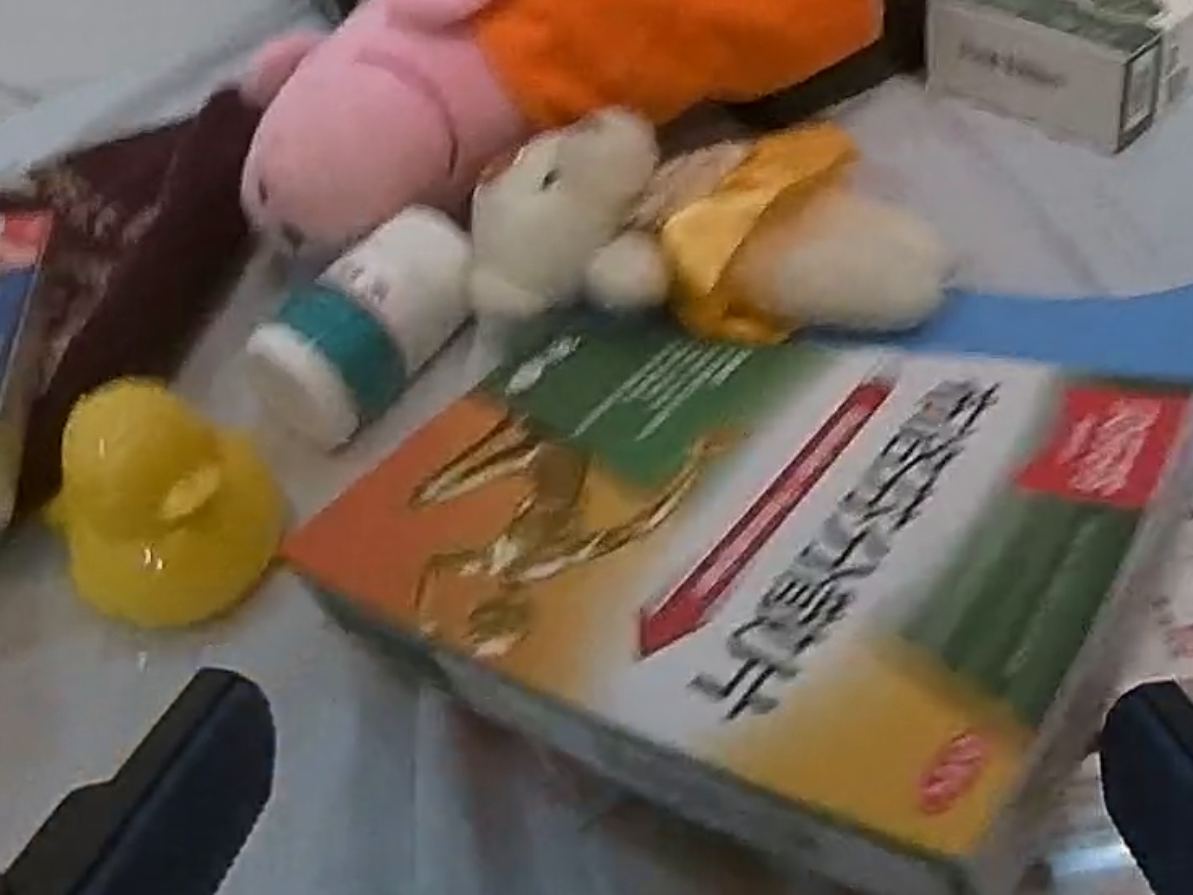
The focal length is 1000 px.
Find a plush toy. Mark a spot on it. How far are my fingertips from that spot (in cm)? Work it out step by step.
Where the fingertips would meet: at (671, 655), depth ≈ 13.1 cm
Plush toy: at (756, 239), depth ≈ 20.3 cm
Ahead = object depth - fingertip depth = 20.3 - 13.1 = 7.2 cm
Right of the fingertips ≈ 1.7 cm
Down from the fingertips ≈ -6.7 cm
Distance = sqrt(ahead^2 + right^2 + down^2) = sqrt(7.2^2 + 1.7^2 + (-6.7)^2) = 10.0 cm
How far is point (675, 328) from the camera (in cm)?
19.5
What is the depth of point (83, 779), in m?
0.168
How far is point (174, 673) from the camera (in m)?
0.186
